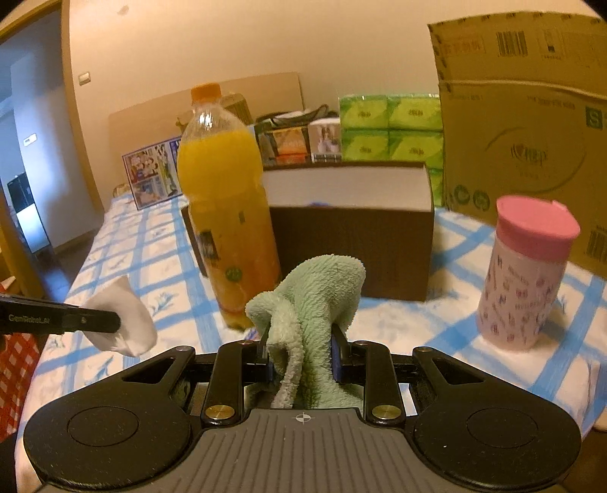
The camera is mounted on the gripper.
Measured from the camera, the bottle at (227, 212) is 10.2 in away.
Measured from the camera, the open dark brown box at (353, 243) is 12.2 in away.
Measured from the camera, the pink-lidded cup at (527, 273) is 7.4 in away.
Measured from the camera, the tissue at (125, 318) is 8.2 in away.
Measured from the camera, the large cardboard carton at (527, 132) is 12.0 in away.
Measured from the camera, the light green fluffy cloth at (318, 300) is 5.1 in away.
